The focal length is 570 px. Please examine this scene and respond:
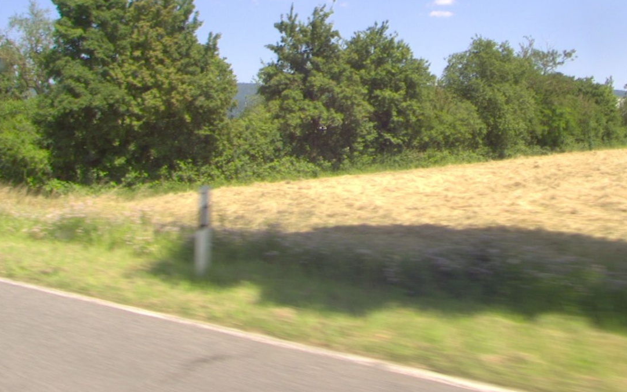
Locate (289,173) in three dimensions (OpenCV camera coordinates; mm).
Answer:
(-1489, -1392, 35931)

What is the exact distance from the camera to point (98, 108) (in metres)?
26.4

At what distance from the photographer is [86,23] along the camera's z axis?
25.7m

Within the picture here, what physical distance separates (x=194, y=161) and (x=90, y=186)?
21.1 ft

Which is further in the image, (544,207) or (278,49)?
(278,49)

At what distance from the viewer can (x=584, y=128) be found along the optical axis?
71.2 meters

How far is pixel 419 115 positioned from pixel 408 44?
5.42m

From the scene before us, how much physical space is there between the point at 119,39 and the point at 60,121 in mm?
4449

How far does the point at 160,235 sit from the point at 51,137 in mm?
18173

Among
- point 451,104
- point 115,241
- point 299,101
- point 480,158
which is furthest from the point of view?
point 480,158

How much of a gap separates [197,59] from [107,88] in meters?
5.16

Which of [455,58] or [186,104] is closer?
[186,104]

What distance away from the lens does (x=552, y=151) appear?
211 feet

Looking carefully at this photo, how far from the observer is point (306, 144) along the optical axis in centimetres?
3777

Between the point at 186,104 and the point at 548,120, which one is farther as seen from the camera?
the point at 548,120

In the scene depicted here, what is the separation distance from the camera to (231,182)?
32.7 meters

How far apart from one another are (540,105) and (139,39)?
4828 centimetres

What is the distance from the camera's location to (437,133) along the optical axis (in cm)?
4634

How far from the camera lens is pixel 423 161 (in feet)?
151

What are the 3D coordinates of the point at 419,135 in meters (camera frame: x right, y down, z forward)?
(8.61, -4.71, 45.57)

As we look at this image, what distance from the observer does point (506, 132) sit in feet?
170

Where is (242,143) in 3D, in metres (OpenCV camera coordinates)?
(-4.14, -3.00, 33.81)

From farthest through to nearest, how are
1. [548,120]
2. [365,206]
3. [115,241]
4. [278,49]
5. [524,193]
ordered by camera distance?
[548,120] > [278,49] > [524,193] > [365,206] > [115,241]
